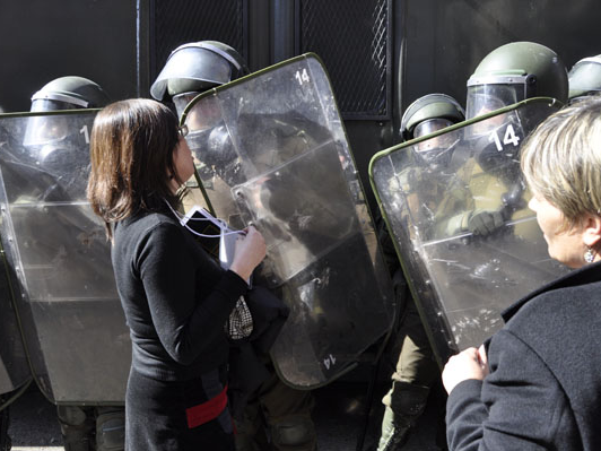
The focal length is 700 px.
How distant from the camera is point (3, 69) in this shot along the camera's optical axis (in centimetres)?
387

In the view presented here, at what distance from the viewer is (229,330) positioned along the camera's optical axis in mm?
2264

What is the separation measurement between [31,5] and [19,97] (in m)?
0.50

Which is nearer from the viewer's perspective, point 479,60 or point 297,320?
point 297,320

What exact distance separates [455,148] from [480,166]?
0.10 metres

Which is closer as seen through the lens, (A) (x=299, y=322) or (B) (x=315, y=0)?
(A) (x=299, y=322)

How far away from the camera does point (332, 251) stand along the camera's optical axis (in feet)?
9.02

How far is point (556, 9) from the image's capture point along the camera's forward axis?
3735 millimetres

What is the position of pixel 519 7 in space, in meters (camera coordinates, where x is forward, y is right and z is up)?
(3.72, 1.16, 1.16)

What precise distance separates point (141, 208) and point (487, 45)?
249cm

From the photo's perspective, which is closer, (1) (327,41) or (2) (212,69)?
(2) (212,69)

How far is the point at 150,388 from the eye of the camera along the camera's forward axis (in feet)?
6.24

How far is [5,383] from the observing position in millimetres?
2950

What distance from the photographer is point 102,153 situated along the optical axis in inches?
75.9

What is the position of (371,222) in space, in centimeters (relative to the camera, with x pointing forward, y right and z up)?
(278, 28, 1)

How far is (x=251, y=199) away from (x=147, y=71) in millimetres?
1535

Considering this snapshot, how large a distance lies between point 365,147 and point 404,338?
1.14 m

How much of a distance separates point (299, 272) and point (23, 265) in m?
1.10

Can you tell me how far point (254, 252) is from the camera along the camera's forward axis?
6.82 feet

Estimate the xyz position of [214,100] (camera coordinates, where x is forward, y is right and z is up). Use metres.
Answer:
(2.63, -0.32, 0.47)

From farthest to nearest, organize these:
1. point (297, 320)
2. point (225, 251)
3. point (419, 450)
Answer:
point (419, 450), point (297, 320), point (225, 251)

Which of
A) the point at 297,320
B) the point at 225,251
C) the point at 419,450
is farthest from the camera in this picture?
the point at 419,450

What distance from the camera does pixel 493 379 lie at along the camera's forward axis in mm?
1153
